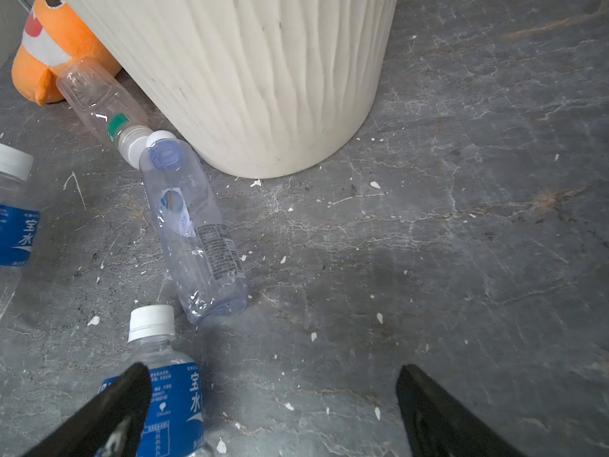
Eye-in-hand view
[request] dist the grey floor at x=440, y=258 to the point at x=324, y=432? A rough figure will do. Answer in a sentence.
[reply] The straight-line distance between the grey floor at x=440, y=258 and the point at x=324, y=432 is 142 mm.
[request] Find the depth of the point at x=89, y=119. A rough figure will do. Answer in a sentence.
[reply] The estimated depth of the point at x=89, y=119 from the camera is 252 mm.
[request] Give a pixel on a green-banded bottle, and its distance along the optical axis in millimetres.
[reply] x=99, y=99, 254 mm
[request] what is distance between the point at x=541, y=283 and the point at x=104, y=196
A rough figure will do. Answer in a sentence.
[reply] The actual distance between the point at x=541, y=283 and the point at x=104, y=196 is close to 407 mm.
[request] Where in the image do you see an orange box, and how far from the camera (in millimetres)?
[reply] This photo doesn't show any orange box.
